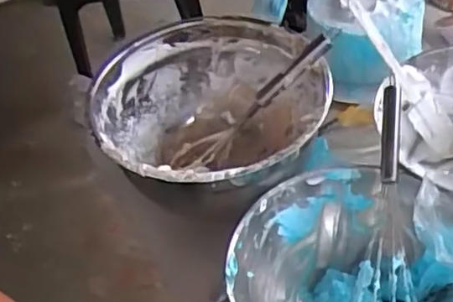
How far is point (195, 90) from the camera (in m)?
0.65
